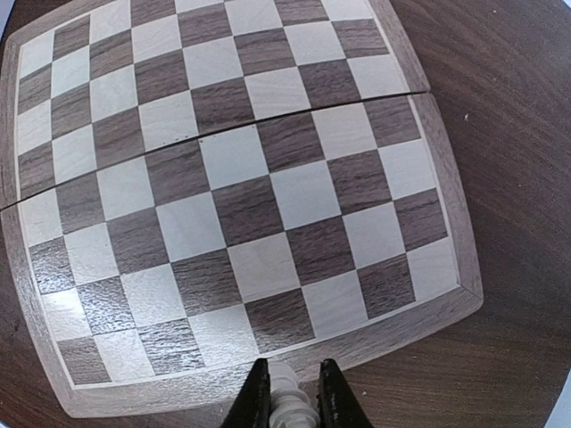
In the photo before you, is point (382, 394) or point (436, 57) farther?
point (436, 57)

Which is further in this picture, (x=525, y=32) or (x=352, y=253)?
(x=525, y=32)

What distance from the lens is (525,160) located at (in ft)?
0.667

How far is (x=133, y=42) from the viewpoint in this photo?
149 millimetres

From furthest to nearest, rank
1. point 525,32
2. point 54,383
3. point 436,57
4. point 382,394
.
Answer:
point 525,32
point 436,57
point 382,394
point 54,383

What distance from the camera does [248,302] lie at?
148 mm

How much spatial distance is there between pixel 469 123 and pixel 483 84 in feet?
0.151

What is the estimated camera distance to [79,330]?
13.6 centimetres

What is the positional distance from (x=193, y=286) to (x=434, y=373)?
0.179 m

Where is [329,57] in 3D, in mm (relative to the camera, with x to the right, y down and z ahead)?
(23, -90, 160)

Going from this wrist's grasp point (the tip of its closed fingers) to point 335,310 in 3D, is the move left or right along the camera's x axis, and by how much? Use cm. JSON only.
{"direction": "right", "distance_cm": 2.2}

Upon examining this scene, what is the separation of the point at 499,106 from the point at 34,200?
34.6 centimetres

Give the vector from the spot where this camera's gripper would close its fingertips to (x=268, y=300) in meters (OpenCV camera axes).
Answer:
(-0.012, -0.010, 0.058)

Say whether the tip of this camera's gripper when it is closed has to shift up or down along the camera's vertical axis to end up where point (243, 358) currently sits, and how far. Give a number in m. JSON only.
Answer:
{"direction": "down", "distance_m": 0.024}

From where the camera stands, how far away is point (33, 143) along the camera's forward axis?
0.138 metres

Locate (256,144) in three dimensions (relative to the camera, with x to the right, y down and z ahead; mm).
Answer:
(-17, -34, 153)

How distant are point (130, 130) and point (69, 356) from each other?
13.9 centimetres

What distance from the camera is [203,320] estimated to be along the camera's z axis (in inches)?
5.72

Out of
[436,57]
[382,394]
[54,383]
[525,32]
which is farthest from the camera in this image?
[525,32]

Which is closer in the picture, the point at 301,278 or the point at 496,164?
the point at 301,278

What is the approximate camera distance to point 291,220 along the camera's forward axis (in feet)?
0.502

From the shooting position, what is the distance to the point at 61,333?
0.440 feet

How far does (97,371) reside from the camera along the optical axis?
0.445 ft

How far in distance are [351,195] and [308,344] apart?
8.3cm

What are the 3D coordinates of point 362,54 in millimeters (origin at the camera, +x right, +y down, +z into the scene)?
(44, -95, 163)

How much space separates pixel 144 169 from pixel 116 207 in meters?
0.025

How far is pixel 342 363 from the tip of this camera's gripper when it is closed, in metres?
0.072
